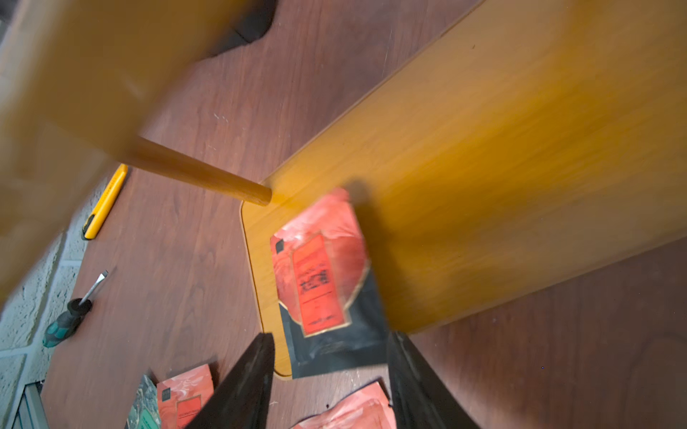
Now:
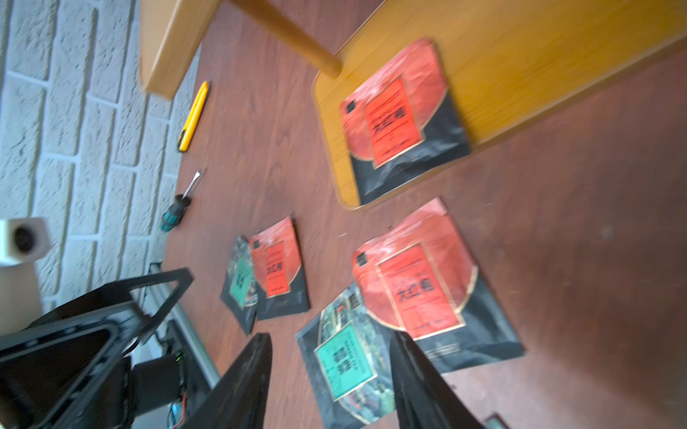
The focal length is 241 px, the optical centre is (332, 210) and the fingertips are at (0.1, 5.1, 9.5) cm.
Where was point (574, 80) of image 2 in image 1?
[504, 284]
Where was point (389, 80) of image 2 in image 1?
[312, 231]
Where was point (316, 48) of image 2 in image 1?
[237, 181]
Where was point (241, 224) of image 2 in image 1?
[151, 354]
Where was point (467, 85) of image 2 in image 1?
[397, 258]
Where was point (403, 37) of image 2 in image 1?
[332, 180]
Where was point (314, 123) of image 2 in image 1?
[242, 247]
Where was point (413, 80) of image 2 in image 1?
[334, 240]
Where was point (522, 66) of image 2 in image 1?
[450, 253]
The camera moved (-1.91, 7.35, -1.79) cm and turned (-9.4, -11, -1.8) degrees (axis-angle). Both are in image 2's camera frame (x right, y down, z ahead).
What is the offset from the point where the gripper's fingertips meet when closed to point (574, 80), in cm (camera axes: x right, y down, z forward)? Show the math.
Same point in image 1: (504, 284)
Lens distortion: small
Corrected for the turn = (504, 284) rotated by (9.4, 11, 1.8) degrees = (574, 258)
Shift in y = 258 - 80 = 178 px
Pixels from centre = 258 - 210 = 48 px
Depth = (focal length * move down - pixels from centre * move ahead) / shift = (241 * 7.35 - 48 * (-1.79)) / 178 = (1771.35 - (-85.92)) / 178 = 1857.27 / 178 = 10.4 cm
Right of the camera ≈ 10.5 cm
Down from the camera ≈ -5.2 cm
From the fingertips = (right, down, depth) - fingertips = (10.5, -5.2, 10.4) - (0.1, 5.1, 9.5) = (10.4, -10.3, 0.9) cm
Between the fingers? no
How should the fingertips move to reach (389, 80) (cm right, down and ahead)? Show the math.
Same point in image 1: (312, 231)
Lens distortion: small, but non-square pixels can throw off triangulation
Depth ≈ 17.3 cm
Right of the camera ≈ 4.1 cm
Down from the camera ≈ -8.7 cm
From the fingertips = (right, down, depth) - fingertips = (4.1, -8.7, 17.3) - (0.1, 5.1, 9.5) = (4.0, -13.8, 7.8) cm
Between the fingers? no
